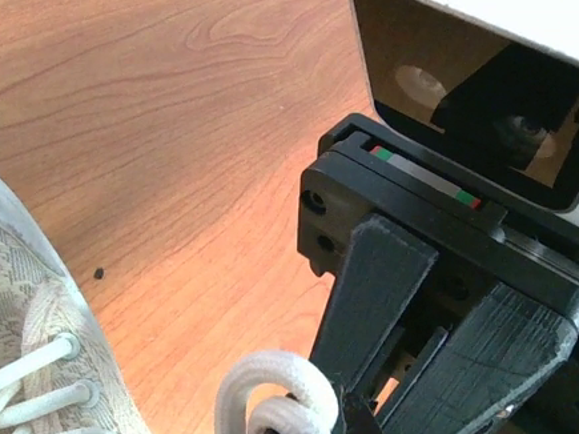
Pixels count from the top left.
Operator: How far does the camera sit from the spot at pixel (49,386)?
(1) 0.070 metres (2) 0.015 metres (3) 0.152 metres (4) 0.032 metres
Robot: (3)
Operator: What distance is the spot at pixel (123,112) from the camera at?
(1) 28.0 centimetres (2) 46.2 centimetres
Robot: (1)
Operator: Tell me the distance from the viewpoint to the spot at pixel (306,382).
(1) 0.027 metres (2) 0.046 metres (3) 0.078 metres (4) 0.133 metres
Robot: (3)
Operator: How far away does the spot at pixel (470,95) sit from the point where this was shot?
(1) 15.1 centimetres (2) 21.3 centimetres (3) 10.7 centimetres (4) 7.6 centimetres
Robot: (4)
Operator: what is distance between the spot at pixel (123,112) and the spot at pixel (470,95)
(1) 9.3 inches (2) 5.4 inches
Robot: (1)
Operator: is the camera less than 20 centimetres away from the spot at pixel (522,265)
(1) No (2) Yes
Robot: (2)
